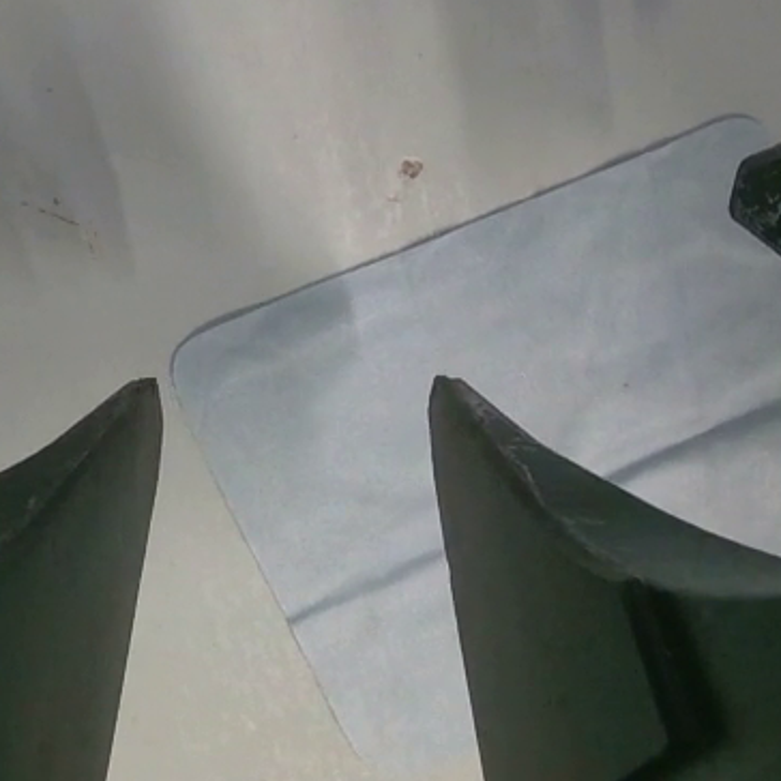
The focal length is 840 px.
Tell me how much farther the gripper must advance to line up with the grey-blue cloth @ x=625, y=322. 31 mm
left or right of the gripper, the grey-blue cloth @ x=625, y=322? Right
